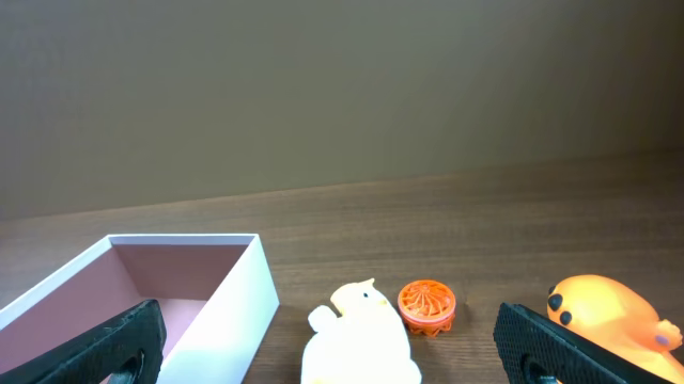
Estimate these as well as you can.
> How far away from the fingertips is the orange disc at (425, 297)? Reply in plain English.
From the end effector fingertips to the orange disc at (425, 297) it is 25.2 cm.
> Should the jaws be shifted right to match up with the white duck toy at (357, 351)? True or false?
true
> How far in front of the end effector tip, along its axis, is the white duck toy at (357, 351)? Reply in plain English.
Along the gripper's pointing direction, the white duck toy at (357, 351) lies ahead of the fingertips by 10.1 cm.
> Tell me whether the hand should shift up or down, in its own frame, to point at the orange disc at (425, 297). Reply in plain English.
In the end effector's frame, pointing straight at the orange disc at (425, 297) requires the gripper to move down.
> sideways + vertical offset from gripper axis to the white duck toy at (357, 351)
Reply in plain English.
To center the white duck toy at (357, 351) on the tool axis, the gripper moves 1.2 cm to the right and 13.1 cm down.
